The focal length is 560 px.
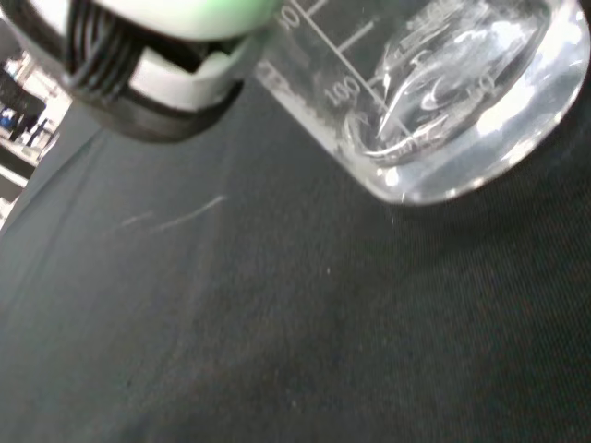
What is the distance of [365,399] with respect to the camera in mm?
125

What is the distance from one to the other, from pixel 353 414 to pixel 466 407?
28 millimetres

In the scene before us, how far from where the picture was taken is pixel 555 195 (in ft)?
0.385

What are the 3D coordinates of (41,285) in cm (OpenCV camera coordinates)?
(-17.5, 4.3, 38.9)

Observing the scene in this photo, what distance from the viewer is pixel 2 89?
379.2 centimetres

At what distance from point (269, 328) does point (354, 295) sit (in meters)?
0.033

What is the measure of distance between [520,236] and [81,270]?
0.925 ft

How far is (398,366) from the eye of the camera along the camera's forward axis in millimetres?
123

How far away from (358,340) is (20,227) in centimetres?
53.4

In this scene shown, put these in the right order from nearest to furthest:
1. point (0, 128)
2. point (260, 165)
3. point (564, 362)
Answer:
1. point (564, 362)
2. point (260, 165)
3. point (0, 128)

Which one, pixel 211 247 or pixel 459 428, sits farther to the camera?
pixel 211 247

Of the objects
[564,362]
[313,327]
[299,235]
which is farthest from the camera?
[299,235]

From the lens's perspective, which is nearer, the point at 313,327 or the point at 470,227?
the point at 470,227

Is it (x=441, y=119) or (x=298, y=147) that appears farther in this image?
(x=298, y=147)

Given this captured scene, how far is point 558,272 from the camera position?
10.7cm

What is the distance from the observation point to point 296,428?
13.5 centimetres

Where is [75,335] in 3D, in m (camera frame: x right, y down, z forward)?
(-0.111, 0.057, 0.284)

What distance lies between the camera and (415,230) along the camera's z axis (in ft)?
0.468

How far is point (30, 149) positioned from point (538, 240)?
14.102 ft

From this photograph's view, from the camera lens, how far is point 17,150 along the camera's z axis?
387.9 centimetres

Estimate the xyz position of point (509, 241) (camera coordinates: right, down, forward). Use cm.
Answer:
(4.4, 0.4, 11.9)

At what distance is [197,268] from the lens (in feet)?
0.734

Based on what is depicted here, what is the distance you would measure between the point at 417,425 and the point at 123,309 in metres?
0.178
